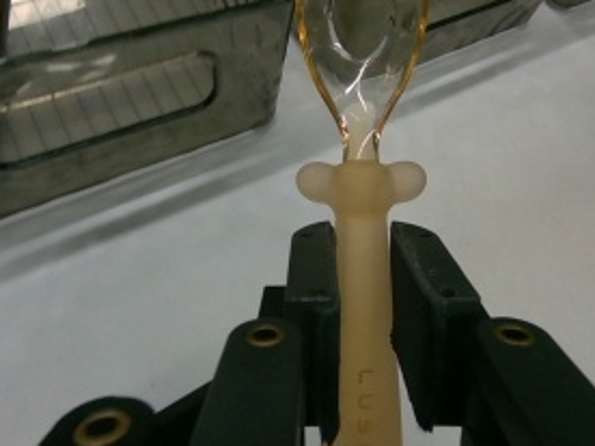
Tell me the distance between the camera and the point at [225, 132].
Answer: 21.1 centimeters
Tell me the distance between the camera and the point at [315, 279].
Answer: 7.5 centimeters
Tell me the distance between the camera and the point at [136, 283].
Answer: 18.6 centimeters
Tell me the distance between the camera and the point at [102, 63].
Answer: 14.4 centimeters
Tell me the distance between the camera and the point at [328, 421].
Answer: 7.4 centimeters
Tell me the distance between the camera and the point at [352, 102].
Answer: 8.7 centimeters
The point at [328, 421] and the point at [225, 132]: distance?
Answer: 15.9 centimeters
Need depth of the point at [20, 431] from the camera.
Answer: 16.0 centimeters
